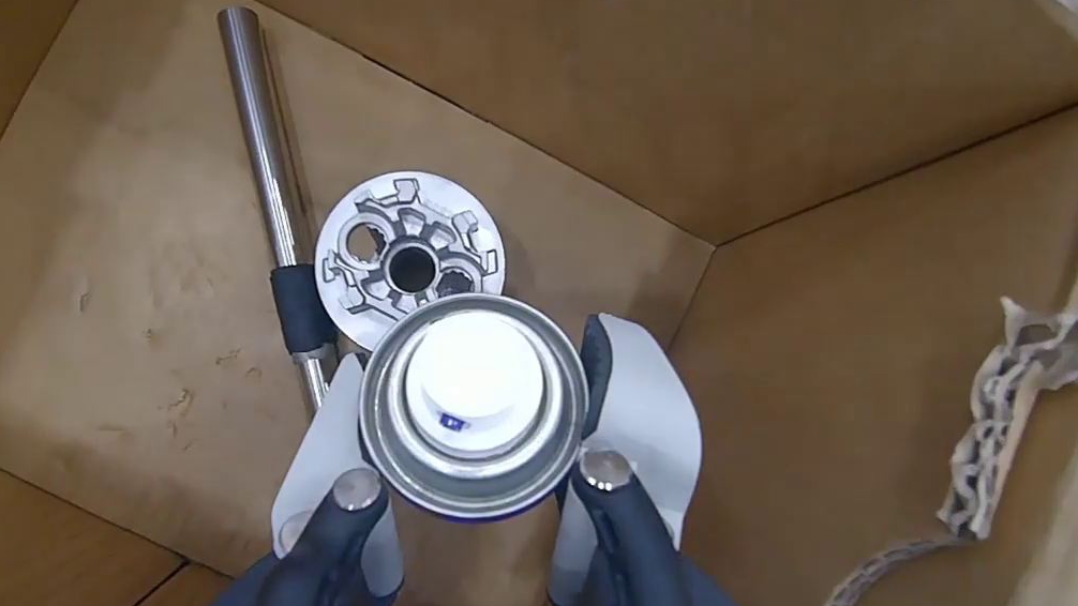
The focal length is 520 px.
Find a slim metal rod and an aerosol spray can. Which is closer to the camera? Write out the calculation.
Slim metal rod: pixel (251, 77), depth ≈ 20.1 cm
Aerosol spray can: pixel (475, 388), depth ≈ 9.1 cm
Compare the depths: 9.1 < 20.1
Answer: aerosol spray can
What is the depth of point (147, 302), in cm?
20.9
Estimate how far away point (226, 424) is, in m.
0.212
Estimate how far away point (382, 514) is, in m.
0.082
